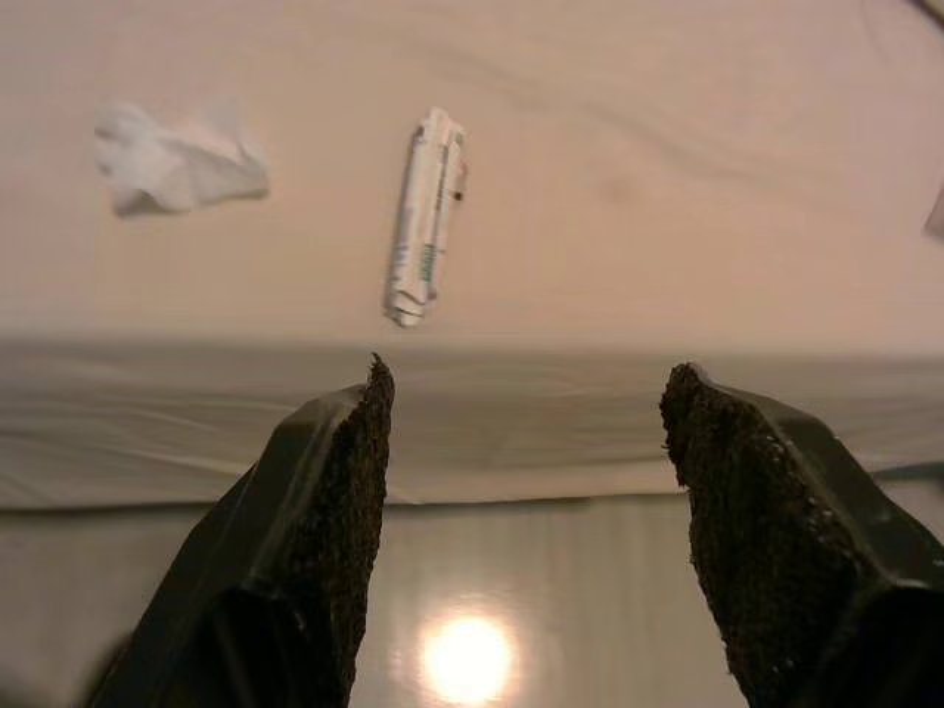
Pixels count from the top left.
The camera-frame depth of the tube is 14.1 inches.
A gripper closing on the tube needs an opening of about 1.2 inches.
